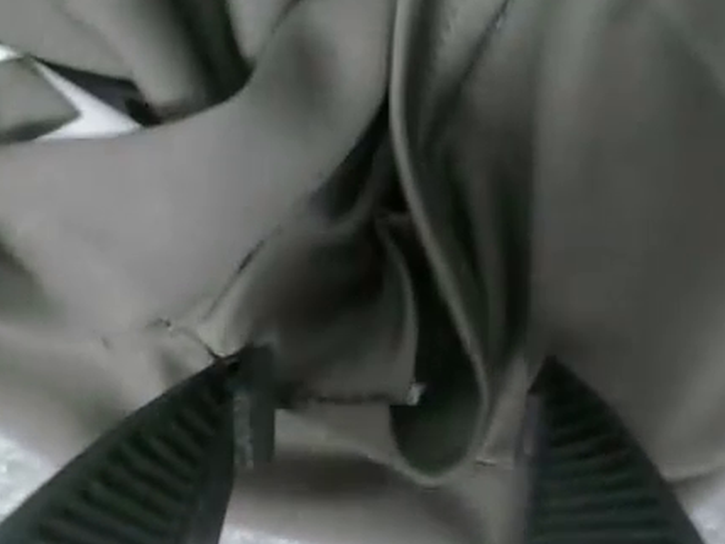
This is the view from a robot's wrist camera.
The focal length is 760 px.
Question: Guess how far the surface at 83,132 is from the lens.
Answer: Relative to the camera, the surface at 83,132 sits at a depth of 5.3 inches.

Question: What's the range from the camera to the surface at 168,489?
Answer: Relative to the camera, the surface at 168,489 sits at a depth of 3.8 inches.

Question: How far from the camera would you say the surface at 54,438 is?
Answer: The surface at 54,438 lies at roughly 6.3 inches from the camera.

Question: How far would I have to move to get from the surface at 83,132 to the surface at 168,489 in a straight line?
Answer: The segment joining the surface at 83,132 and the surface at 168,489 has a length of 2.8 inches.

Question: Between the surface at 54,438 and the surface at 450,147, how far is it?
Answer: The surface at 54,438 lies at a distance from the surface at 450,147 of about 4.0 inches.

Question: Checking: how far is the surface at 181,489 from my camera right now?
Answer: The range from the camera to the surface at 181,489 is 3.8 inches.

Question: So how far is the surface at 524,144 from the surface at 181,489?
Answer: The distance separating the surface at 524,144 and the surface at 181,489 is roughly 3.2 inches.

